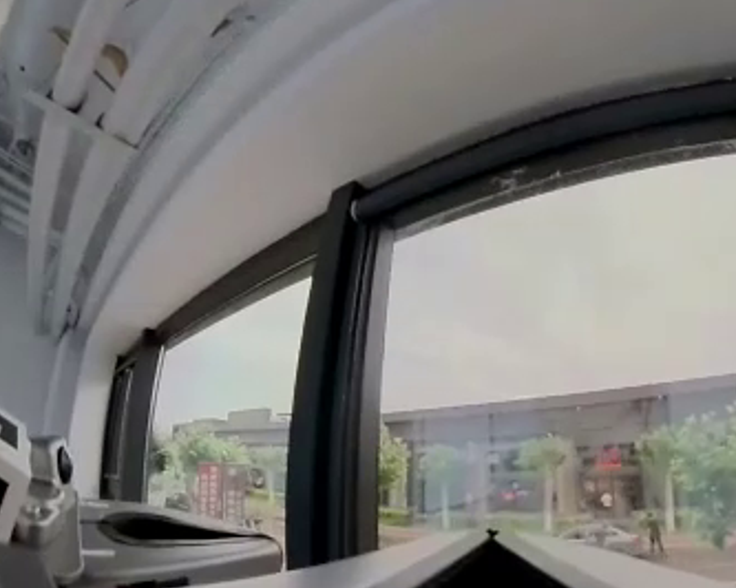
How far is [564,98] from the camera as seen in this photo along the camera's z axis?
54.1 cm

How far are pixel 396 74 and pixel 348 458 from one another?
69.2 cm

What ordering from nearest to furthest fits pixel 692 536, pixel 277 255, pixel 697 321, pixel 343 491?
1. pixel 692 536
2. pixel 697 321
3. pixel 343 491
4. pixel 277 255

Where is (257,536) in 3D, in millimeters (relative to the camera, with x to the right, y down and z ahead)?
(-54, 97, 124)

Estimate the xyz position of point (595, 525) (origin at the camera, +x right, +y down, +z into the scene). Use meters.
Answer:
(0.270, 0.291, 0.283)

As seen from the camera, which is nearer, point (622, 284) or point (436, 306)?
point (622, 284)

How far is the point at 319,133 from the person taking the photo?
755 mm

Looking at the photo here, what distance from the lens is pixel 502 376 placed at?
466 millimetres

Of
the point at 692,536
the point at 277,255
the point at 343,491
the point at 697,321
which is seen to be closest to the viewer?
the point at 692,536

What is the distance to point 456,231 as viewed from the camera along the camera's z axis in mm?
658

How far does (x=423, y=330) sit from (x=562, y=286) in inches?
10.41

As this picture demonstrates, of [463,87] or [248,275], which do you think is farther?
[248,275]

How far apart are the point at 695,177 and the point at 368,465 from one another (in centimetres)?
75.2

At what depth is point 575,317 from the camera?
1.385ft

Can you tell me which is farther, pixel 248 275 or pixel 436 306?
pixel 248 275

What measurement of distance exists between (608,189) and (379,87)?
1.527 ft

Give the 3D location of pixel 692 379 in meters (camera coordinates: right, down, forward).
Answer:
(0.398, 0.092, 0.273)

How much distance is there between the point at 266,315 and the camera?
105.1cm

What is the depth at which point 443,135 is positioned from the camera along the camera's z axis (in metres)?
0.698

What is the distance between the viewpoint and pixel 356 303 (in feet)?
2.243

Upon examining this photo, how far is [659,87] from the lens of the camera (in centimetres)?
43.7

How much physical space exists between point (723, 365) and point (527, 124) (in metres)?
0.578

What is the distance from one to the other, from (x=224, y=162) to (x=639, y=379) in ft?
3.265
